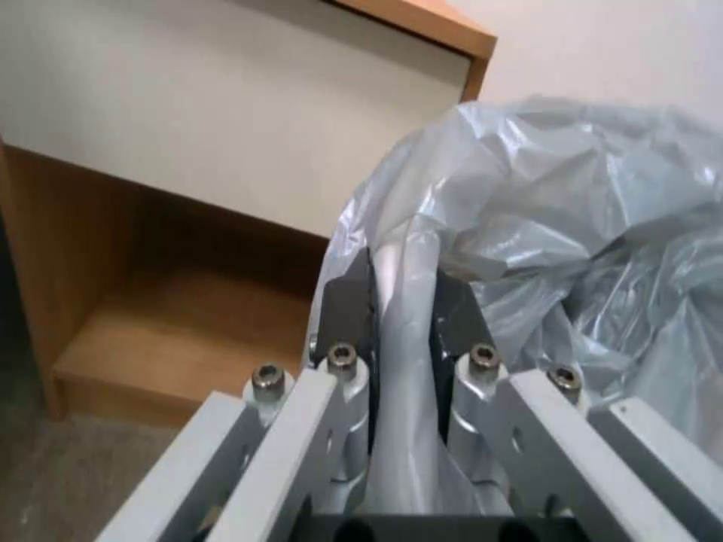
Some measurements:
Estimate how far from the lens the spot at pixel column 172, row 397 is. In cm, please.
Approx. 44.1 cm.
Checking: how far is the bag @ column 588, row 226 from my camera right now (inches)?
Approx. 5.9 in.
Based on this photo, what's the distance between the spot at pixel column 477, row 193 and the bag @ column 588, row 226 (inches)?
Approx. 2.1 in.
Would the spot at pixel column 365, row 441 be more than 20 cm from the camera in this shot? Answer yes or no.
No.
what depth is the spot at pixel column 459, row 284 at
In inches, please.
Approx. 4.8 in.
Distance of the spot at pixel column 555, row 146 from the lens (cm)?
Approx. 14.0 cm.
